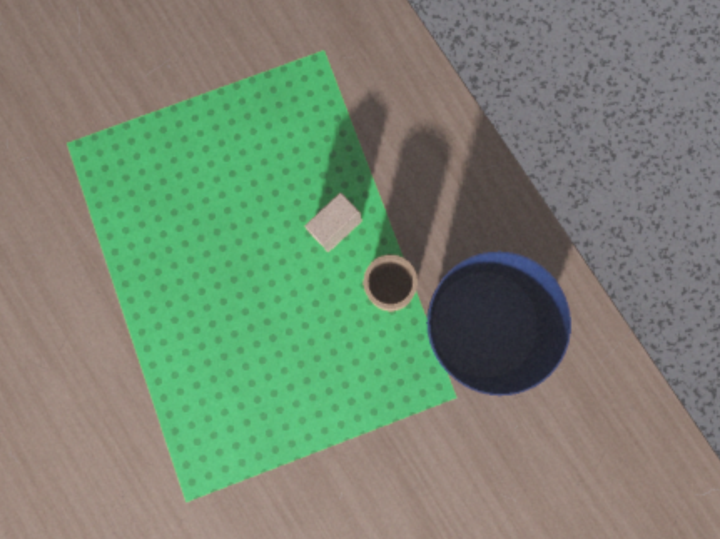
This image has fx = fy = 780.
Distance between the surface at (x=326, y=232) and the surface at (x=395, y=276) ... 9.3 cm
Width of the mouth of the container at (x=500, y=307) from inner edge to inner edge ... 11.9 cm
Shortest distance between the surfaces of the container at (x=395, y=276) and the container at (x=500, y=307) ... 1.5 cm
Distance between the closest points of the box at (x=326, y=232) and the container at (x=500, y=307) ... 10.0 cm
